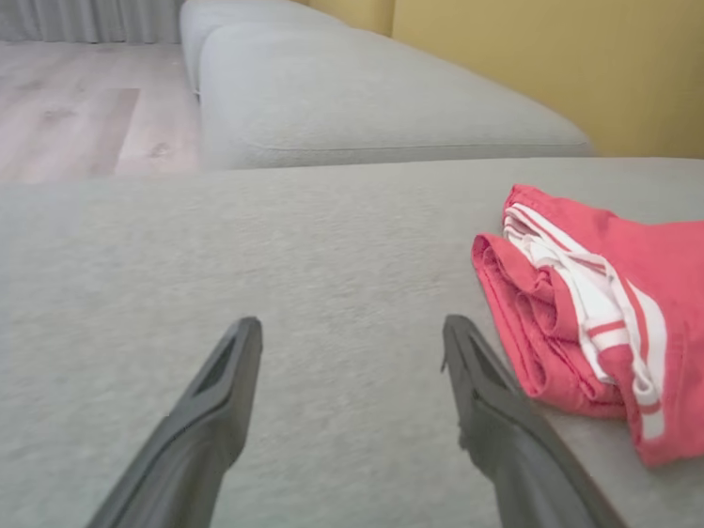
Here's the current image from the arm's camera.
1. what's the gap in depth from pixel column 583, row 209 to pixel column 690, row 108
about 39.8 cm
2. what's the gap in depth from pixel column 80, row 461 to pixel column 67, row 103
about 168.7 cm
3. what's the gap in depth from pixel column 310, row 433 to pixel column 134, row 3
about 289.6 cm
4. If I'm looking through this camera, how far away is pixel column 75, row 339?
about 18.6 cm
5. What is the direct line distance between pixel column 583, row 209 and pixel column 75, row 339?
about 26.1 cm
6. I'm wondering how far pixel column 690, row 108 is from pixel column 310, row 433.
about 75.8 cm
